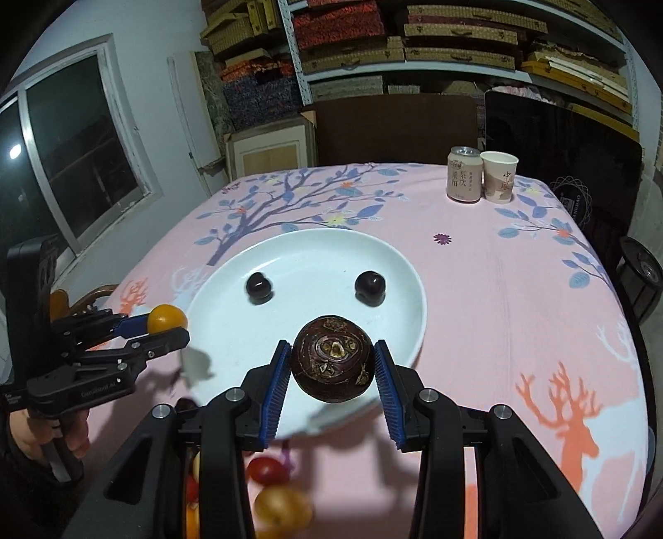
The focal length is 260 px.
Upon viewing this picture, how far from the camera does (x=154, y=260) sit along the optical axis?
43.4cm

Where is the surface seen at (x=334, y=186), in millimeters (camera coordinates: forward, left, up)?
(515, -1, 203)

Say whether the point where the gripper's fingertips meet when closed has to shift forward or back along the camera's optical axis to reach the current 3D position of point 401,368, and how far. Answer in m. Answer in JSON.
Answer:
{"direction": "back", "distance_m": 0.032}

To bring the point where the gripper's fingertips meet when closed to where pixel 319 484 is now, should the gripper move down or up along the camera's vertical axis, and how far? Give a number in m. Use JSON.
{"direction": "down", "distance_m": 0.118}

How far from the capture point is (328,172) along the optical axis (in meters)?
0.578

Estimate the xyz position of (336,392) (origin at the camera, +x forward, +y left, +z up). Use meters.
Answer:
(0.105, -0.001, -0.048)

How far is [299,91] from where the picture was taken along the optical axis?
45.23 inches

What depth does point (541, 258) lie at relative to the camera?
0.261 metres

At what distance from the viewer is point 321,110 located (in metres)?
1.124

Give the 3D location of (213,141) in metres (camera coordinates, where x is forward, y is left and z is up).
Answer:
(1.359, 0.790, 0.933)

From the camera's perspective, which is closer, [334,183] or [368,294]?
[368,294]

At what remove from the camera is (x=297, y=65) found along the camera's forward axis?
0.988 metres

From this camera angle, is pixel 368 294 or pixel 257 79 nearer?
pixel 368 294

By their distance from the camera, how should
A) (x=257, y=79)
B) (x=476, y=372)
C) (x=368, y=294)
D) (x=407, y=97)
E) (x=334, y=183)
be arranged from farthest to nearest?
(x=257, y=79)
(x=407, y=97)
(x=334, y=183)
(x=368, y=294)
(x=476, y=372)

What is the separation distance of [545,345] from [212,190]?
1774mm

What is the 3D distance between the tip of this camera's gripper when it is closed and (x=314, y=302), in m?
0.154

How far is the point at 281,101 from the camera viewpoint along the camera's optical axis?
1.223 meters

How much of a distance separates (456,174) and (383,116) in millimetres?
923

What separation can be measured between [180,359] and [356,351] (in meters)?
0.198

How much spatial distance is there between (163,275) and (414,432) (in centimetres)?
47.0

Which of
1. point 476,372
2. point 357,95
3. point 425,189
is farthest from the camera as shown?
point 357,95

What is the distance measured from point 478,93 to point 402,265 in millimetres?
1244

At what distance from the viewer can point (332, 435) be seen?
0.180 m

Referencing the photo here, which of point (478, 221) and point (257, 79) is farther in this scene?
point (257, 79)

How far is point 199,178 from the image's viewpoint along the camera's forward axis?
4.451ft

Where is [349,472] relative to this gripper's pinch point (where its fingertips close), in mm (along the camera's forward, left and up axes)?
(26, -11, -108)

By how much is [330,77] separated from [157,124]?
39.17 inches
